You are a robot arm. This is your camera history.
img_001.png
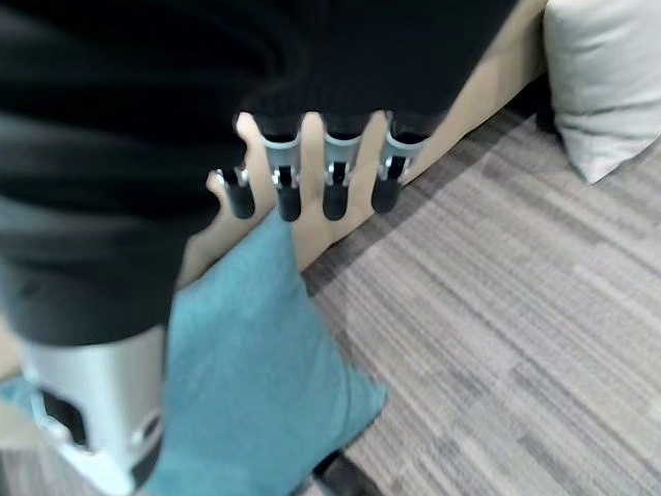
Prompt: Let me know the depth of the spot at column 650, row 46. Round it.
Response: around 54 centimetres

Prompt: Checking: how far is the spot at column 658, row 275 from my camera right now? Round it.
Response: around 59 centimetres

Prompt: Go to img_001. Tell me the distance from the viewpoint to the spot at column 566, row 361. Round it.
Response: around 55 centimetres

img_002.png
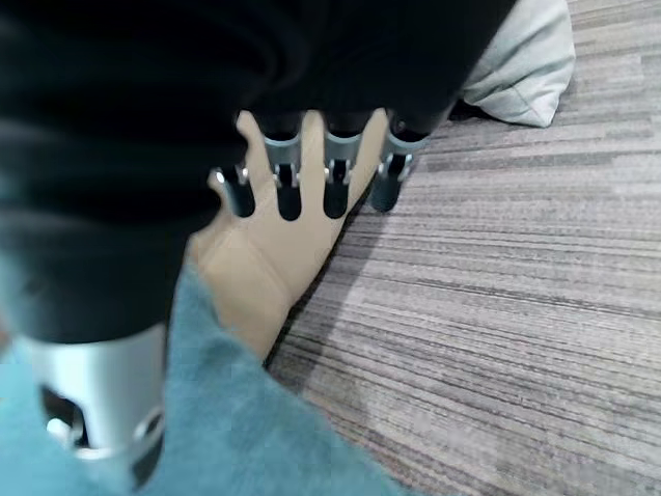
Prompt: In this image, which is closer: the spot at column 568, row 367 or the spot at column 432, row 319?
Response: the spot at column 568, row 367

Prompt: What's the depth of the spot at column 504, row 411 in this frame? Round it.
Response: around 31 centimetres

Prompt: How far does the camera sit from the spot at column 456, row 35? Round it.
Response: around 7 centimetres

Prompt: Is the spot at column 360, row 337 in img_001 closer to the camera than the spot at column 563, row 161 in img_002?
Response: no

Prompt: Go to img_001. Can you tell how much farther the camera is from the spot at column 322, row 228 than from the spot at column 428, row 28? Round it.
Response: around 54 centimetres

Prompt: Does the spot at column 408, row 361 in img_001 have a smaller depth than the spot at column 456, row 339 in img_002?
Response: no

